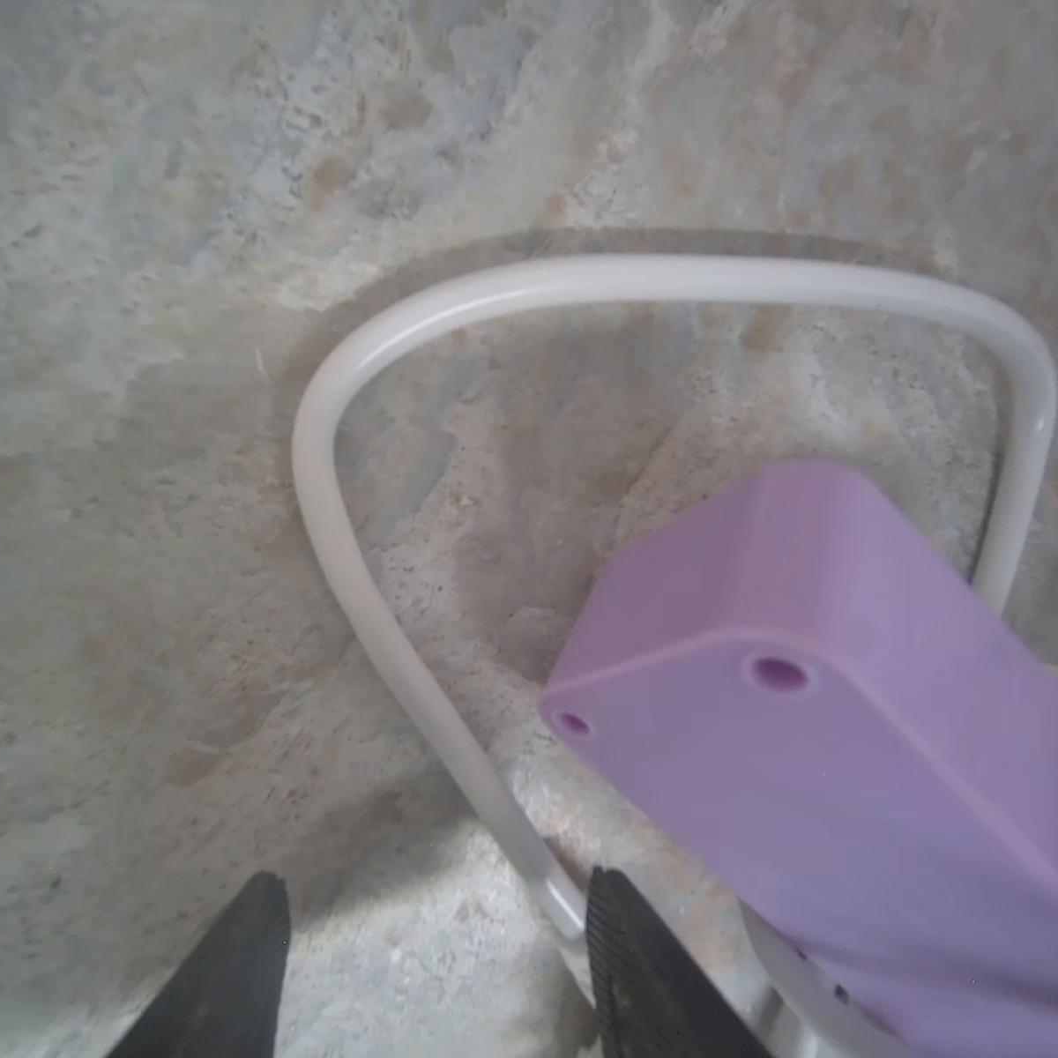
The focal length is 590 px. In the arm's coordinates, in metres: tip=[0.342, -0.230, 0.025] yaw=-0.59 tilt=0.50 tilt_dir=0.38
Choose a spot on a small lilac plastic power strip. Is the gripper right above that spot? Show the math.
Small lilac plastic power strip: pixel (792, 685)
Going straight down, the gripper lands at: (423, 849)
Error right in the image ≈ 0.028 m
Error up in the image ≈ 0.038 m
Image right, in the arm's axes = (cos(yaw), sin(yaw)) = (cos(-0.59), sin(-0.59)) = (0.831, -0.556)
Image up, in the arm's axes = (-sin(yaw), cos(yaw)) = (0.556, 0.831)
Move = error right × image right + error up × image up = 0.028 × (0.831, -0.556) + 0.038 × (0.556, 0.831) = (0.044, 0.016) m
New position = tip + move = (0.342, -0.230) + (0.044, 0.016) = (0.386, -0.214) m
Length of the move = √(0.044² + 0.016²) = 0.047 m
Lined up (within 0.02 m)? 0.047 ≥ 0.02, so no
